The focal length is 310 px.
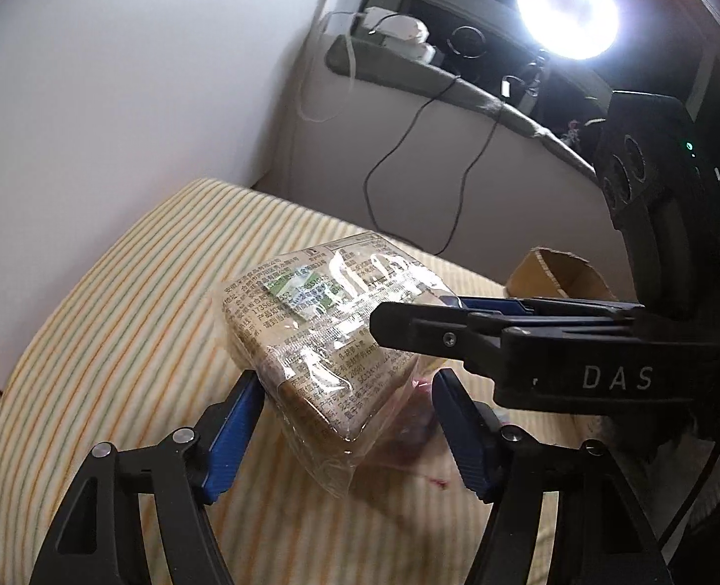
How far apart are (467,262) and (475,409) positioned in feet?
2.128

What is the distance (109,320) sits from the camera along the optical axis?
0.150 metres

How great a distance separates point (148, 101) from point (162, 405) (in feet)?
0.792

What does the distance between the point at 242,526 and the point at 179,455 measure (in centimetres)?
8.8

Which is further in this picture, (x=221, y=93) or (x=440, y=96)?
(x=440, y=96)

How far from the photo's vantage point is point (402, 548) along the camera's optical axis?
0.404 ft

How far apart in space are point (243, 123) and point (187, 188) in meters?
0.185

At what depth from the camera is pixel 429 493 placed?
0.503ft

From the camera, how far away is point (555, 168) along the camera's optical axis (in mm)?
499

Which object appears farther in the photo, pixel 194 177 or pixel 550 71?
pixel 550 71

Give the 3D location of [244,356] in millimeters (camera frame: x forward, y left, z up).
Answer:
(110, 44, -25)

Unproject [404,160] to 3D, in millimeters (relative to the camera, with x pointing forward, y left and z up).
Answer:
(543, -86, 253)

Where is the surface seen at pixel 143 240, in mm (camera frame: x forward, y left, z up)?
(203, 178, 44)

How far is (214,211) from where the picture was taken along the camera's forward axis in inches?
10.04

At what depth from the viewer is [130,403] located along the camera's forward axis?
126 mm

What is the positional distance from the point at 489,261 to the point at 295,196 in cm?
46.9

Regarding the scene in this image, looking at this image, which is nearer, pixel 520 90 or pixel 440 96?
pixel 440 96

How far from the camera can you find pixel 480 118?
0.468 meters

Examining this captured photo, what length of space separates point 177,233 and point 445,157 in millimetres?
490

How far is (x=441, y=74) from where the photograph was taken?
1.418 ft

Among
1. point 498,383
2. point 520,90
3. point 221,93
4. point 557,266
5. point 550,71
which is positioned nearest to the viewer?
point 498,383

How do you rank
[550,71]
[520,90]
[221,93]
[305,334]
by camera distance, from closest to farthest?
[305,334] < [221,93] < [520,90] < [550,71]

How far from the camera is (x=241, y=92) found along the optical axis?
32.6 centimetres
